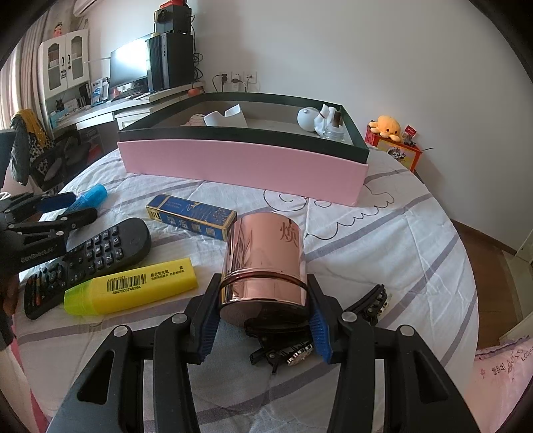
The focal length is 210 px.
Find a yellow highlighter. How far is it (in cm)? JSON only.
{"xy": [128, 289], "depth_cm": 10.0}
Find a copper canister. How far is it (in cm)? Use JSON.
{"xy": [263, 284], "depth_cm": 8.5}
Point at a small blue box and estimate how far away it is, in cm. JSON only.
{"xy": [208, 220], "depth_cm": 14.7}
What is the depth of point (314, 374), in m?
0.08
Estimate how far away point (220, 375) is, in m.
0.08
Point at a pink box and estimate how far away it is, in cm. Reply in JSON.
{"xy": [304, 173], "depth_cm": 17.4}
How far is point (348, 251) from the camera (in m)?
0.14
